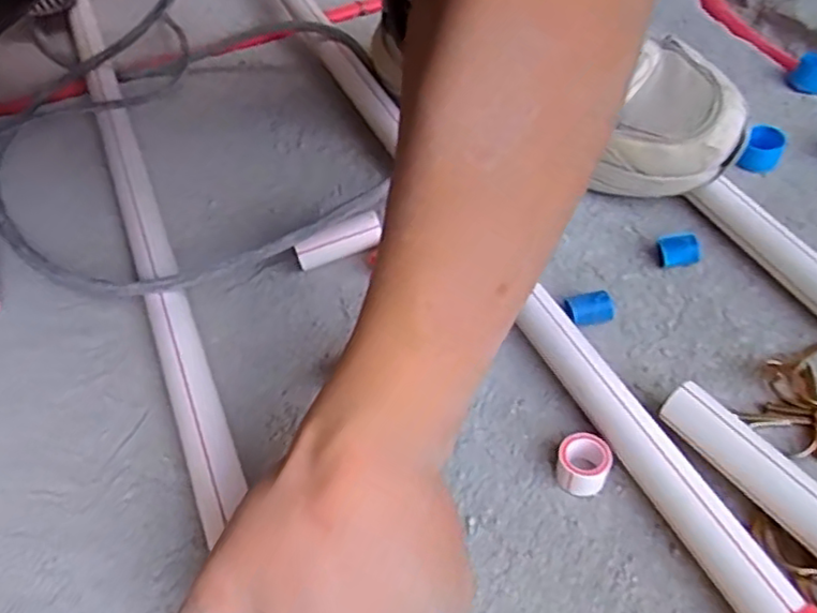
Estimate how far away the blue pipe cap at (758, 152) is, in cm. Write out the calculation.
Edge pixels: (772, 126), (752, 173)
True size ~ 3.5 cm
Size in pixels = sqrt((772 - 752)**2 + (173 - 126)**2) = 51 px
Focal length ~ 680 px
Distance from the camera = focal length * true size / size in pixels = 680 * 3.5 / 51 = 46.7 cm
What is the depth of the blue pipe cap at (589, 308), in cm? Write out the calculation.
Edge pixels: (566, 313), (614, 303)
True size ~ 2.9 cm
Size in pixels = sqrt((614 - 566)**2 + (313 - 303)**2) = 49 px
Distance from the camera = focal length * true size / size in pixels = 680 * 2.9 / 49 = 40.2 cm
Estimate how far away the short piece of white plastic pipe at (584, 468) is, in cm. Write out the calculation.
Edge pixels: (584, 432), (584, 497)
True size ~ 3.3 cm
Size in pixels = 497 - 432 = 65 px
Distance from the camera = focal length * true size / size in pixels = 680 * 3.3 / 65 = 34.5 cm
